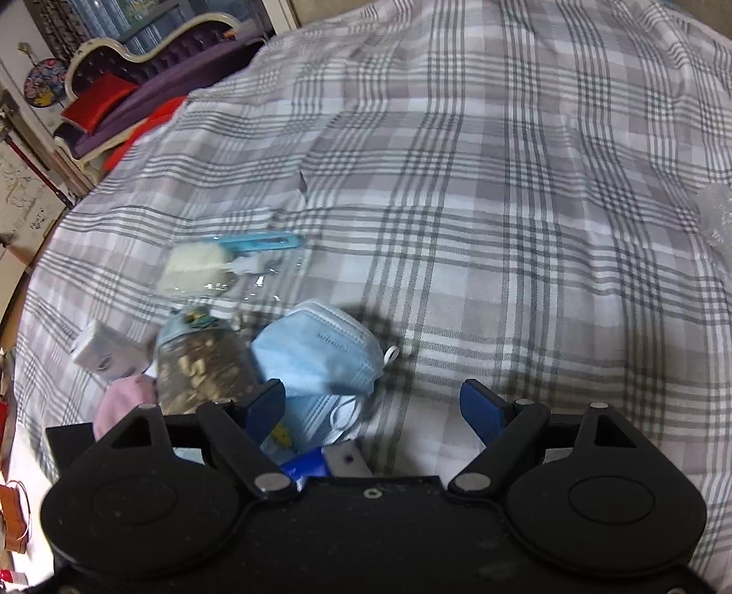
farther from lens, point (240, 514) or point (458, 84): Point (458, 84)
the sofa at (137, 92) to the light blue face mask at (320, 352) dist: 196.8 cm
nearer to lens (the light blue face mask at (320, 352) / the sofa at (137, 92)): The light blue face mask
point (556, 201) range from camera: 25.1 cm
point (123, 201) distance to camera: 39.2 cm
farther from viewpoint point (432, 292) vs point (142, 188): Point (142, 188)
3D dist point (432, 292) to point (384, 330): 4.1 cm
